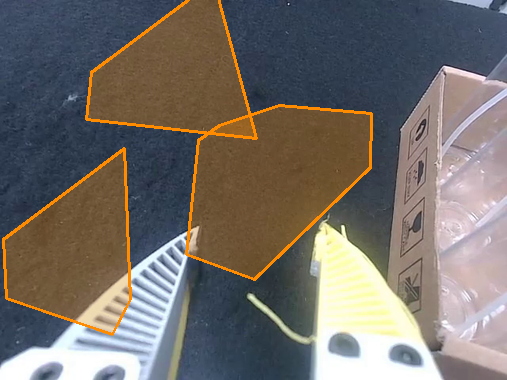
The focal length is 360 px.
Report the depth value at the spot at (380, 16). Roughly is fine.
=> It's 32 centimetres away.
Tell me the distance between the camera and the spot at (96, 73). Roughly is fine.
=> Estimated at 24 centimetres.
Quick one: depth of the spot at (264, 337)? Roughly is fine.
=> About 17 centimetres.
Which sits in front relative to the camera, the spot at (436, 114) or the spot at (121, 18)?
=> Looks like the spot at (436, 114).
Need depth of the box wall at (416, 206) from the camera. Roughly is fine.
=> 18 centimetres, roughly.
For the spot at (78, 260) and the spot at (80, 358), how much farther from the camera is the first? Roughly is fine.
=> By about 11 centimetres.
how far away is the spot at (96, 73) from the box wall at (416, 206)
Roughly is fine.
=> It's about 21 centimetres.
